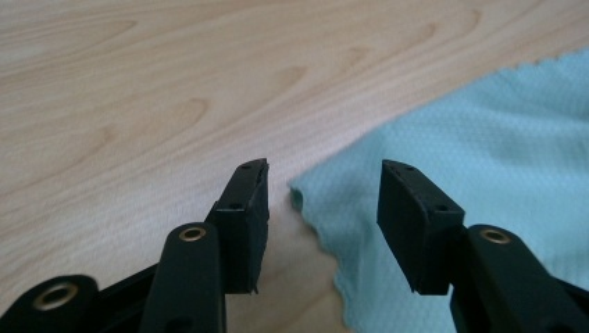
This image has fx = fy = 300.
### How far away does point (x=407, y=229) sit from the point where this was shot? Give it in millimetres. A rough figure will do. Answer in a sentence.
Point (x=407, y=229) is at a depth of 78 millimetres.

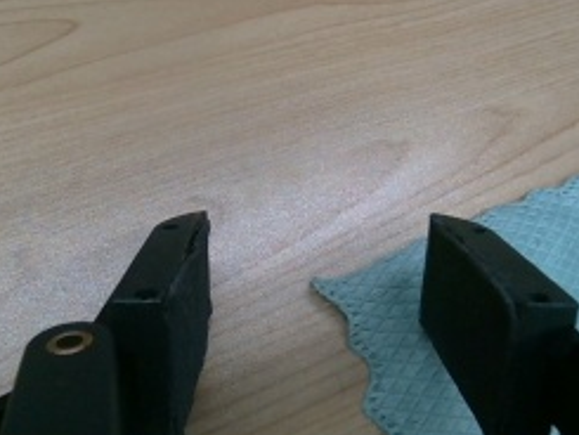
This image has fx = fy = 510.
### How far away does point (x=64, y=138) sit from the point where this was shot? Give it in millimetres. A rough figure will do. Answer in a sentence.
Point (x=64, y=138) is at a depth of 119 millimetres.

